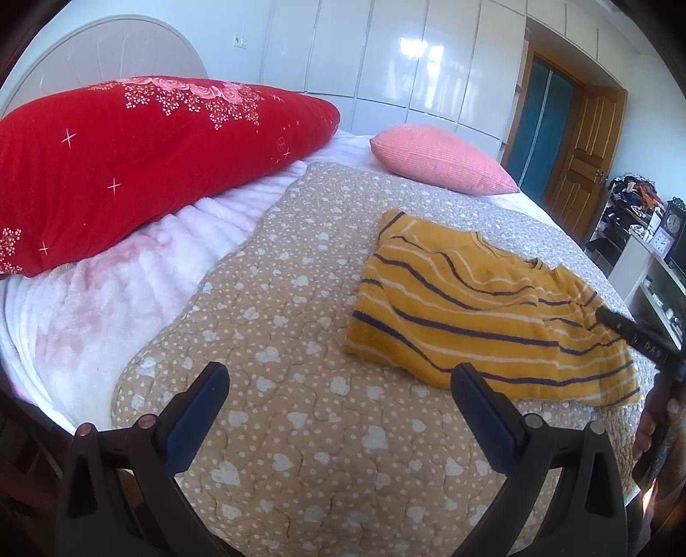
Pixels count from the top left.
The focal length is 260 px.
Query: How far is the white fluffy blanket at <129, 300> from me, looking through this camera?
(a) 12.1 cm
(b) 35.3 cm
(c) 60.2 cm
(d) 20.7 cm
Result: (d) 20.7 cm
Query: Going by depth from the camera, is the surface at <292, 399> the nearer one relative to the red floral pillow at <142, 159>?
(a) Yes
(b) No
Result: (a) Yes
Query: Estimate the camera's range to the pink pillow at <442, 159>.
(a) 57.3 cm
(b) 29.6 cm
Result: (a) 57.3 cm
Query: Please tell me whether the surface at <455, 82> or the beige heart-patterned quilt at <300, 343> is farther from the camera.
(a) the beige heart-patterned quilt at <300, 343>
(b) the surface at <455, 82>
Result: (b) the surface at <455, 82>
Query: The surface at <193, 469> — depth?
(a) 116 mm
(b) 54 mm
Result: (a) 116 mm
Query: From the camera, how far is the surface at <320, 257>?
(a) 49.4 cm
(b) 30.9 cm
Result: (b) 30.9 cm
